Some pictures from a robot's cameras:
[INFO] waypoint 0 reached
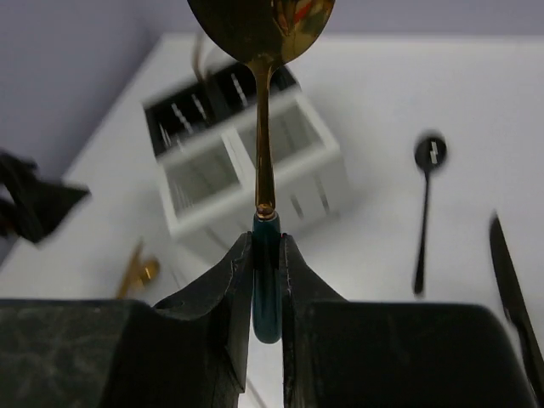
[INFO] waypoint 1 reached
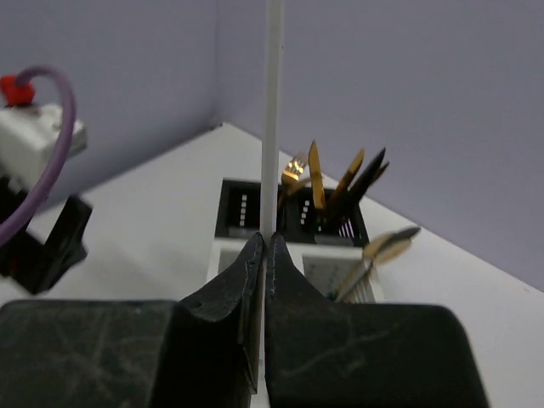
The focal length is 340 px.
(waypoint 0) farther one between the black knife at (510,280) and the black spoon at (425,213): The black spoon
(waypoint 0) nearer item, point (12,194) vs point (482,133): Point (12,194)
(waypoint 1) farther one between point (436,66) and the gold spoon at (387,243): Point (436,66)
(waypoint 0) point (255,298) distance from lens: 138 mm
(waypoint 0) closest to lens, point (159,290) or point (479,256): Point (479,256)
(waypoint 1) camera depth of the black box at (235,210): 470 mm
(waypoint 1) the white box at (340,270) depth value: 393 mm
